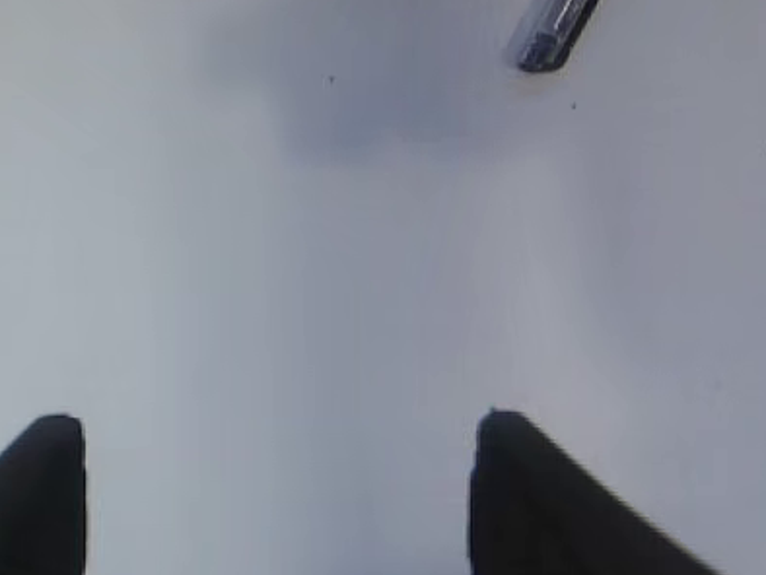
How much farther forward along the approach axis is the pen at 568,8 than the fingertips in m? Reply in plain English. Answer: 0.194 m along the approach axis.
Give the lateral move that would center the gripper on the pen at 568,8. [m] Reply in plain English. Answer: For the pen at 568,8: 0.089 m to the right.
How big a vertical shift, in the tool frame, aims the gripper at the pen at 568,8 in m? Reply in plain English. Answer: 0.031 m up in the wrist view.
